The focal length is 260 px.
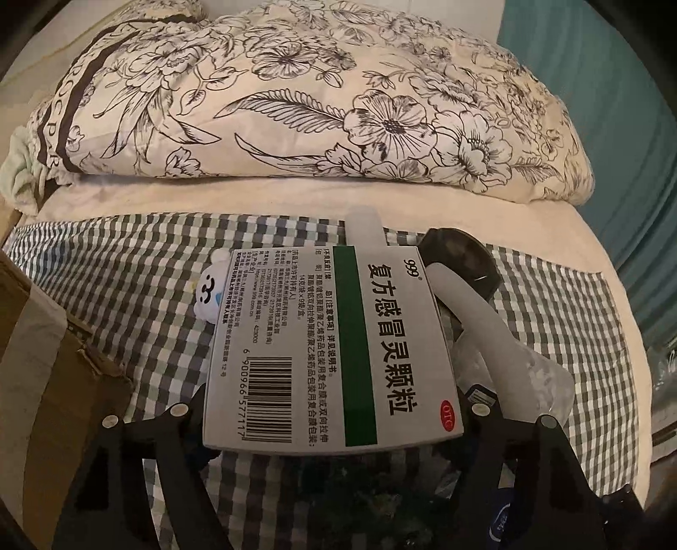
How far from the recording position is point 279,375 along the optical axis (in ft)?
0.234

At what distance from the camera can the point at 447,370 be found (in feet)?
0.238

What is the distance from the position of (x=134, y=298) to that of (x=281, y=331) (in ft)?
0.616

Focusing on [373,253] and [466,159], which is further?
[466,159]

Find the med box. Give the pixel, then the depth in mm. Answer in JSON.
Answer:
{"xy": [330, 351], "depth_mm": 76}

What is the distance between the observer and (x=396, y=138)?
0.237 metres

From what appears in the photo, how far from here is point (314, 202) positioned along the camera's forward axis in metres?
0.262

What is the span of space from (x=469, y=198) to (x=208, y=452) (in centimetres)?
36.0

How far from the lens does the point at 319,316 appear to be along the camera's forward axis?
82mm

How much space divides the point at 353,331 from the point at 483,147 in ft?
1.010

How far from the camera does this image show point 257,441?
0.061 m

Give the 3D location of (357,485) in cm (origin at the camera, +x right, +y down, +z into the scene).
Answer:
(1.7, 11.2, 11.9)

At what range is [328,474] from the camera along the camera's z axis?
0.122 m

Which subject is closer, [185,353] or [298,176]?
[185,353]

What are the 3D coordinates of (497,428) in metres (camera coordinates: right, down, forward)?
(0.053, 0.043, 0.061)

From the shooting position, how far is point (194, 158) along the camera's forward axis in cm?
23.8

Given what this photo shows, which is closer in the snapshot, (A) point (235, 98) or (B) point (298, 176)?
(A) point (235, 98)

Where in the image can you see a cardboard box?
(38, 360)

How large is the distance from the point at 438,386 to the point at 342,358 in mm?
30
